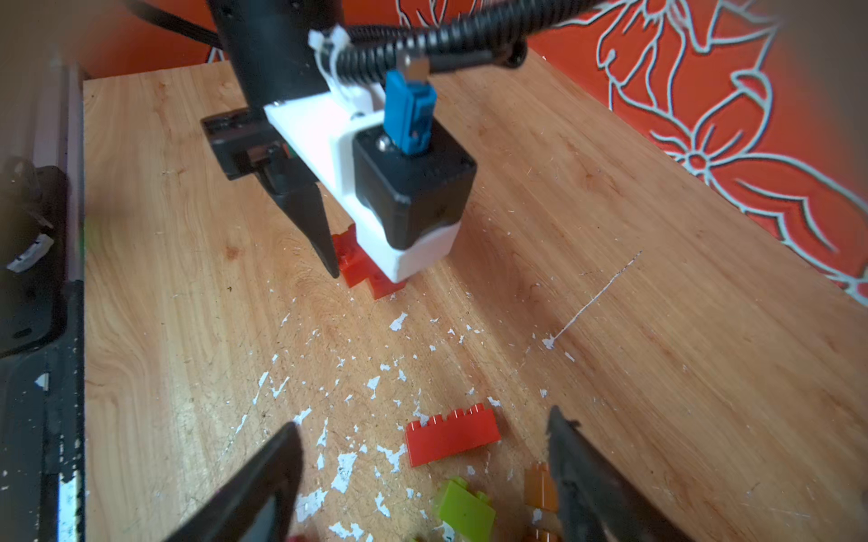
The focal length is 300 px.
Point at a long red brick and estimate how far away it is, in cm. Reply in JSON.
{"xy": [450, 435], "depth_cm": 20.8}
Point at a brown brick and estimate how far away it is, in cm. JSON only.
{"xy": [540, 488], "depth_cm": 20.3}
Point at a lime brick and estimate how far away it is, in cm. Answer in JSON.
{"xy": [465, 507], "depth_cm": 18.7}
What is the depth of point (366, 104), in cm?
11.6
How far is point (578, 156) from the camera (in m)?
0.442
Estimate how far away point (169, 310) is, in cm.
26.1
